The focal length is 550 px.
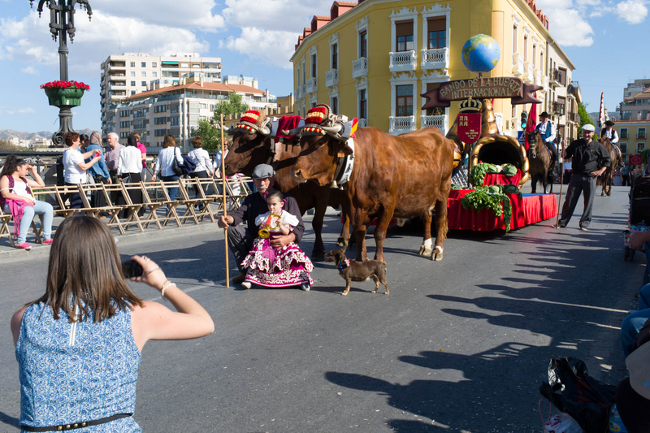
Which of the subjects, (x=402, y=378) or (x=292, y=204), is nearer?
(x=402, y=378)

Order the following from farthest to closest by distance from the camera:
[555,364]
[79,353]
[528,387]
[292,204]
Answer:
[292,204]
[528,387]
[555,364]
[79,353]

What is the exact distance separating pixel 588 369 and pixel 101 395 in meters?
3.64

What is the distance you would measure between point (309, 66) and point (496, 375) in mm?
41898

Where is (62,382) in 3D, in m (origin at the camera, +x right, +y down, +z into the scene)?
(-0.99, 0.63, 2.10)

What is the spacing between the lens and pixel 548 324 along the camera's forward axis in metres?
5.41

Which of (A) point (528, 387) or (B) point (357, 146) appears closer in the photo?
(A) point (528, 387)

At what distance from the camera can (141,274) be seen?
2.38 metres

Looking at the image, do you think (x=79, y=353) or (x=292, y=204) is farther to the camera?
(x=292, y=204)

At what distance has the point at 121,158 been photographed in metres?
13.6

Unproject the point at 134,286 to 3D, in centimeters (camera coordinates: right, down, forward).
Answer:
(-245, 90, 710)

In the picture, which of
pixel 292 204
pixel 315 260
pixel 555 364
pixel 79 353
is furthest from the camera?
pixel 315 260

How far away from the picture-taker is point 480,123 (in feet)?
39.7

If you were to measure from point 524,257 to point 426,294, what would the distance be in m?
2.99

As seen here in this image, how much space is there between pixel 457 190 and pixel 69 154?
7.91 meters

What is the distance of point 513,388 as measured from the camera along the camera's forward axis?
3.96m

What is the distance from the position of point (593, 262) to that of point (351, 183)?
4115 mm

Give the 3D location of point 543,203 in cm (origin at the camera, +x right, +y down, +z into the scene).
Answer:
(487, -29, 1230)

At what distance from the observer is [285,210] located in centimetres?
706

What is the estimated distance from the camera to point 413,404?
3.74 meters

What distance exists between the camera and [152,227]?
1251 centimetres

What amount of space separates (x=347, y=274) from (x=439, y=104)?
7.33m

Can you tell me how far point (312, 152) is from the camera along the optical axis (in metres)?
6.86
